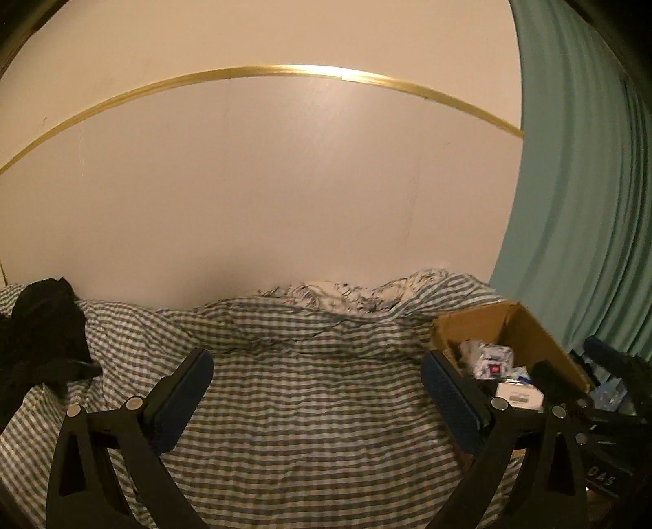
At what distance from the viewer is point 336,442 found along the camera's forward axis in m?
0.304

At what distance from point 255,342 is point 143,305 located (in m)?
0.273

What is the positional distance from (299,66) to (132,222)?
1.284 feet

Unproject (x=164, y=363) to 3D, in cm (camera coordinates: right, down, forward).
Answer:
(-27.8, 15.6, 35.7)

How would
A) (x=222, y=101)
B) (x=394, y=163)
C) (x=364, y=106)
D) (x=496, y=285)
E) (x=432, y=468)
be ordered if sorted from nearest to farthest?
(x=432, y=468) → (x=222, y=101) → (x=364, y=106) → (x=394, y=163) → (x=496, y=285)

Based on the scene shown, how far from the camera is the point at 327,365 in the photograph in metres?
0.432

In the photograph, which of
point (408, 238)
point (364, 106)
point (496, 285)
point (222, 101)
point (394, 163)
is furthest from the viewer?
point (496, 285)

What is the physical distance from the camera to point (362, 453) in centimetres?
28.8

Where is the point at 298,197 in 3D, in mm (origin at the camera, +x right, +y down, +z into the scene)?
(-40, -129, 400)

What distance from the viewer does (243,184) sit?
14.63 inches

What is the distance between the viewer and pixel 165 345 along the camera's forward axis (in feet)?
1.249

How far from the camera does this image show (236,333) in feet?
1.424

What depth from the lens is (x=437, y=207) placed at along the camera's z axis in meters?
0.445

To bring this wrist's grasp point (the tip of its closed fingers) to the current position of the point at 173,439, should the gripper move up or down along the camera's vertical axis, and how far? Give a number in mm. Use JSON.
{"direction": "down", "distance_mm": 24}

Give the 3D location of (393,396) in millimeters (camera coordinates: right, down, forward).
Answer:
(121, 207, 379)

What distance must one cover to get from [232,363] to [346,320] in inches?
9.12

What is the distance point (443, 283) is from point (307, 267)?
28.4 centimetres

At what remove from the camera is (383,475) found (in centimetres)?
25.5

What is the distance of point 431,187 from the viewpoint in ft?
1.386

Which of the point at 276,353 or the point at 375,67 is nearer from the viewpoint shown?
the point at 375,67

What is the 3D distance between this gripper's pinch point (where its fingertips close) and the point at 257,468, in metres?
0.277

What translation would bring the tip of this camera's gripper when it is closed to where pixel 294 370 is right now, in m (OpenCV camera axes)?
(-0.048, 0.133, 0.284)

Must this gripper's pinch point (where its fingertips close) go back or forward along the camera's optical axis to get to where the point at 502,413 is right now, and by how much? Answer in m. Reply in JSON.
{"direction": "back", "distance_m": 0.075}

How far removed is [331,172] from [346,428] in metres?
0.405

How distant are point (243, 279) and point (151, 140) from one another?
309 millimetres

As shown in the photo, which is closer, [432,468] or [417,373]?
[432,468]
